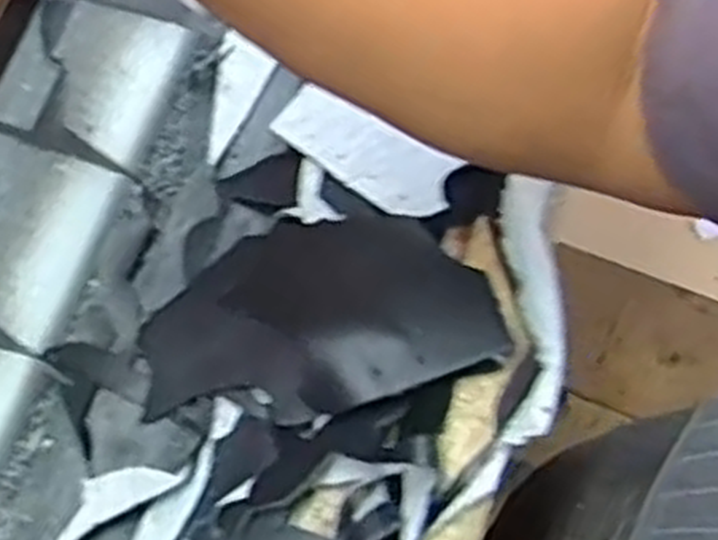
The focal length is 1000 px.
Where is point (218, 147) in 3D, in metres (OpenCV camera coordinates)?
(-0.081, -0.071, 0.571)

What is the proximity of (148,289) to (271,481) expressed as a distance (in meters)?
0.128

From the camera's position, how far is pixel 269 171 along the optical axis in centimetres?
55.2

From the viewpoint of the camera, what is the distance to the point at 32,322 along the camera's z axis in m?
0.495

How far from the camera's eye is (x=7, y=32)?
63.2cm

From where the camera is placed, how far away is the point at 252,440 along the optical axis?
50.2cm

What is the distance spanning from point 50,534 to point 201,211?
18.7 centimetres

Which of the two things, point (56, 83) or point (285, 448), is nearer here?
point (285, 448)

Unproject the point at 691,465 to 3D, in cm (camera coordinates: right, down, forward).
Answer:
(10.0, 5.9, 32.0)

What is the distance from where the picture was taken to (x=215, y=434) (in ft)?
1.671

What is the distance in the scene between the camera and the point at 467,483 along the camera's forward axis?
459 millimetres

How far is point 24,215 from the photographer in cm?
51.4

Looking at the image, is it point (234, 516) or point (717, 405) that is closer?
point (717, 405)

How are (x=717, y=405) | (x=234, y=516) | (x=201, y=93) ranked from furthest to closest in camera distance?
(x=201, y=93)
(x=234, y=516)
(x=717, y=405)

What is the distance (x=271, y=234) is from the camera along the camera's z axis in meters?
0.535

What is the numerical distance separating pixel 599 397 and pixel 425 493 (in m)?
1.011

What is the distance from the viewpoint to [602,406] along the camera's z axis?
1418 mm

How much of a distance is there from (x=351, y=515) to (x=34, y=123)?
26.7 cm

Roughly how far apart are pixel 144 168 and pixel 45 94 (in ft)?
0.228

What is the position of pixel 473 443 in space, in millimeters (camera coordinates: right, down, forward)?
(52, 79, 473)

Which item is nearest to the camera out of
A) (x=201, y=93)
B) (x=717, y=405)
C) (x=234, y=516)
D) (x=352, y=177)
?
(x=717, y=405)

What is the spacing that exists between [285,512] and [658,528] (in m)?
0.204
